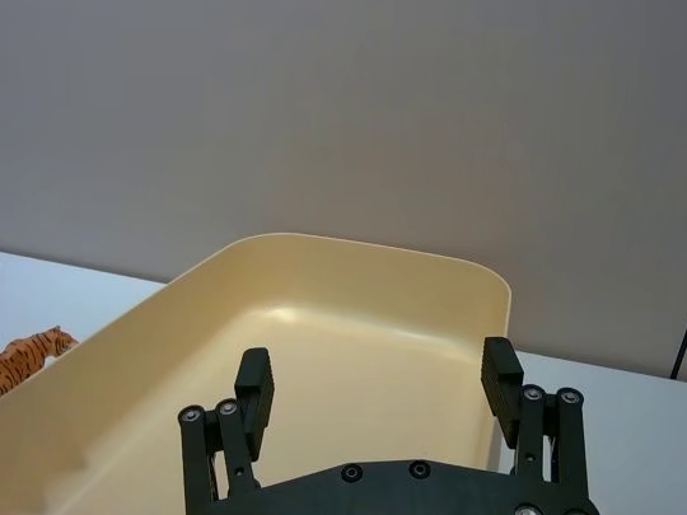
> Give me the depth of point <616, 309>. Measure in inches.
16.0
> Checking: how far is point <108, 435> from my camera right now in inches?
13.5
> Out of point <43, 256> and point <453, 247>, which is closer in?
point <453, 247>
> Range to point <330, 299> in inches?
18.6
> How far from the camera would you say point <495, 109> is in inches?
14.5
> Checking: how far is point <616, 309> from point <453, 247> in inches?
5.7
